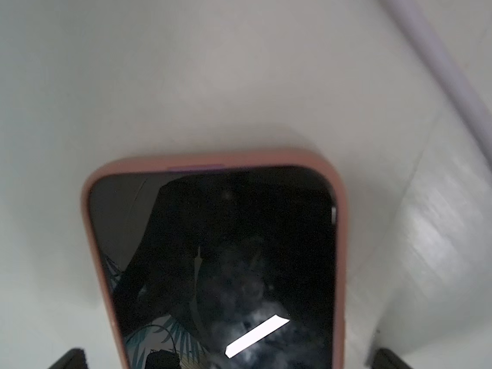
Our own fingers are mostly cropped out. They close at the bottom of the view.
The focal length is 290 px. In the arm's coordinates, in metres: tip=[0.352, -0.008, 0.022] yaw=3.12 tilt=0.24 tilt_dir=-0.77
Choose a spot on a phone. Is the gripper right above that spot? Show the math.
Phone: pixel (218, 234)
Where the gripper would land: (231, 356)
Gap right in the image ≈ -0.004 m
Gap up in the image ≈ 0.042 m
Image right, in the arm's axes = (cos(yaw), sin(yaw)) = (cos(3.12), sin(3.12)) = (-1.000, 0.022)
Image up, in the arm's axes = (-sin(yaw), cos(yaw)) = (-0.022, -1.000)
Move = gap right · image right + gap up · image up = -0.004 · (-1.000, 0.022) + 0.042 · (-0.022, -1.000) = (0.003, -0.042) m
Goal = tip + move = (0.352, -0.008) + (0.003, -0.042) = (0.355, -0.050) m
Length of the move = √(0.003² + (-0.042)²) = 0.042 m
Lined up (within 0.02 m)? 0.042 ≥ 0.02, so no
